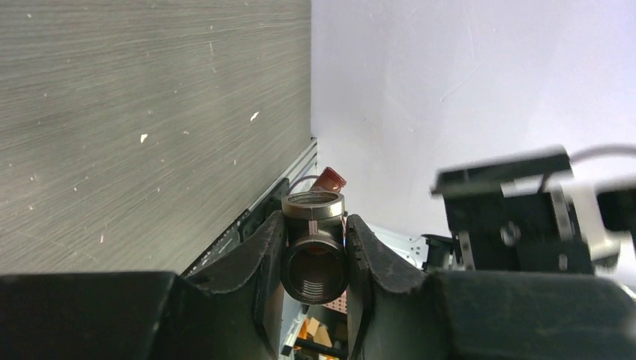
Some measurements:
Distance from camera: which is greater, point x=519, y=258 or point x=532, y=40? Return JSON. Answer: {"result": "point x=532, y=40"}
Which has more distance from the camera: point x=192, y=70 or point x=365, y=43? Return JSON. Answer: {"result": "point x=365, y=43"}
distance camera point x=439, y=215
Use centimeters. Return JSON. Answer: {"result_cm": 85.6}
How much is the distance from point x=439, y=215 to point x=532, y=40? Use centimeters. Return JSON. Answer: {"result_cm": 44.2}
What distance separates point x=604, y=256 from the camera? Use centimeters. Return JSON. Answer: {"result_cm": 27.7}
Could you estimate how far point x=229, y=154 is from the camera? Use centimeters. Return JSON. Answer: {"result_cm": 48.7}
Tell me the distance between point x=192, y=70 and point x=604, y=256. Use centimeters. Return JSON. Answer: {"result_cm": 45.4}
